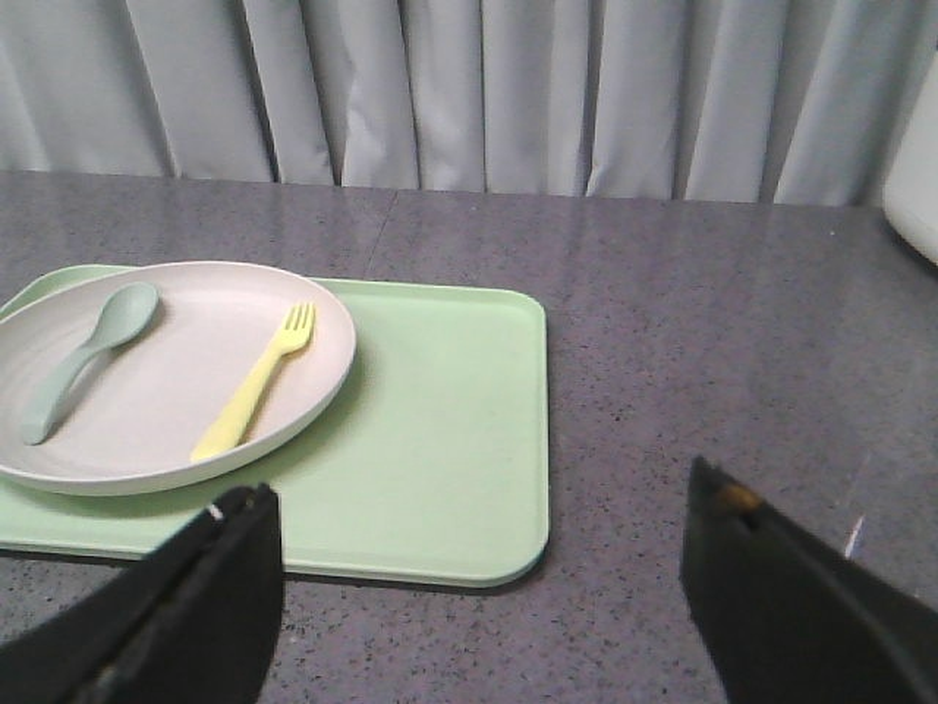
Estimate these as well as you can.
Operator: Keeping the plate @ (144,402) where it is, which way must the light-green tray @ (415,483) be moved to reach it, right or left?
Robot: Left
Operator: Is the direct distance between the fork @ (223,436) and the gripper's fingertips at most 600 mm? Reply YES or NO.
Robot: YES
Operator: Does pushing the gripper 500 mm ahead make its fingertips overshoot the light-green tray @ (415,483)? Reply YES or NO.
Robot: YES
